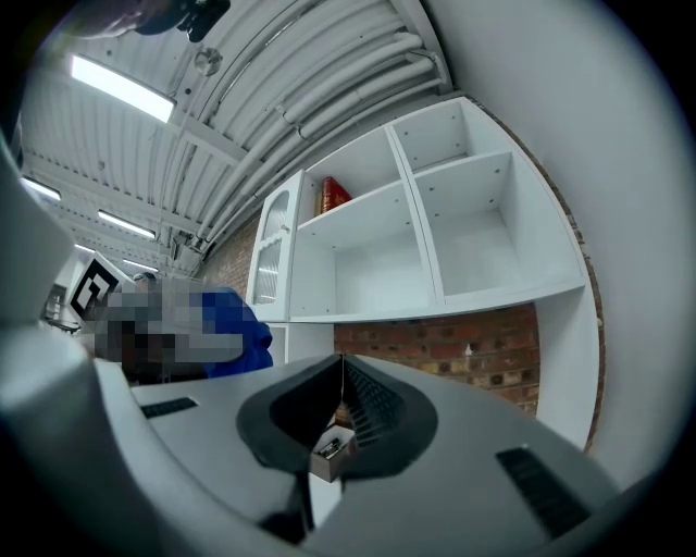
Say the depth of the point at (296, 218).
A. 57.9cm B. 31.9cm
A
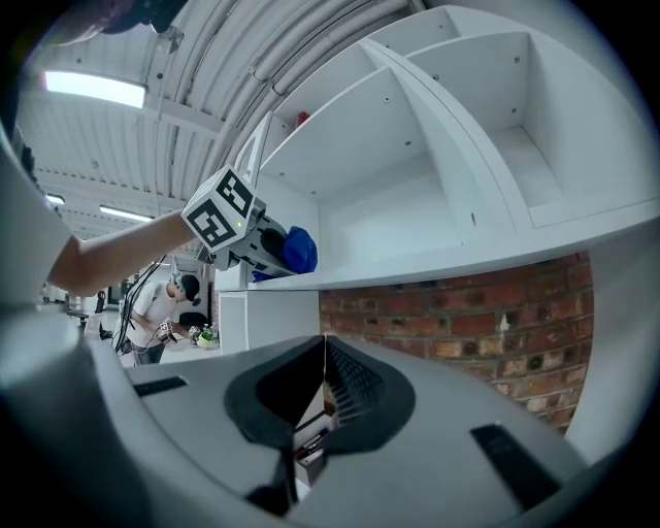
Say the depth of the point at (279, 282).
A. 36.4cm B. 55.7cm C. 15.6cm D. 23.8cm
D
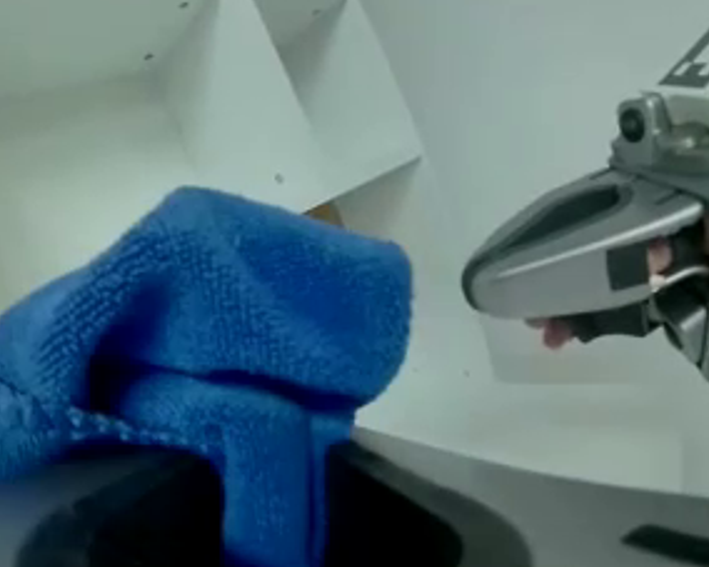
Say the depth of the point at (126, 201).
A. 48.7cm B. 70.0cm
A
